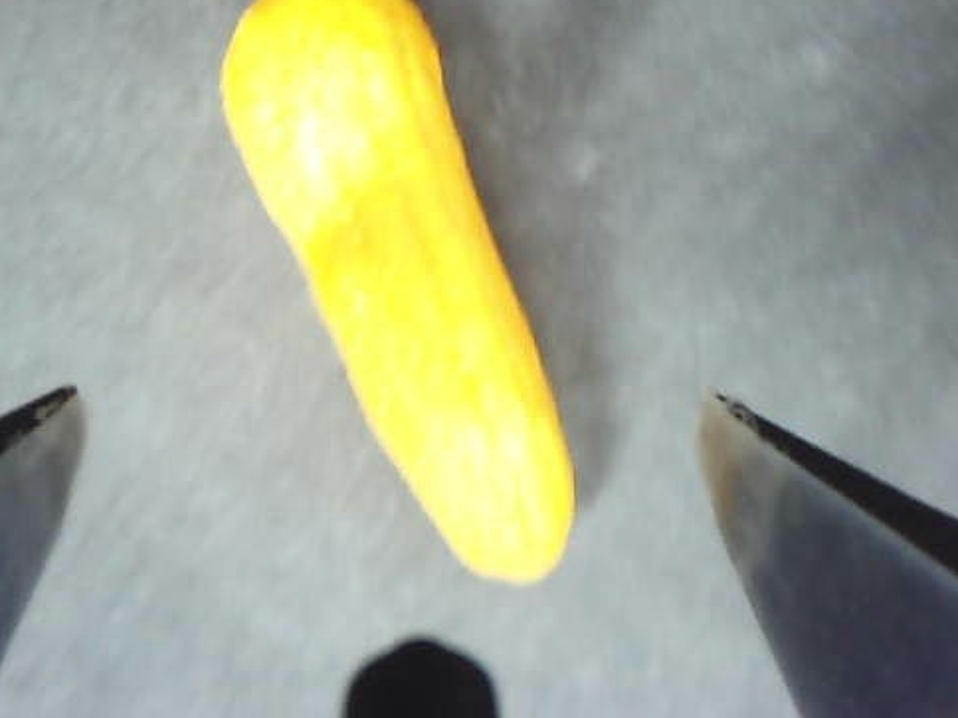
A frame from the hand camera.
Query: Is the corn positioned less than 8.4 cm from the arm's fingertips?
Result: Yes.
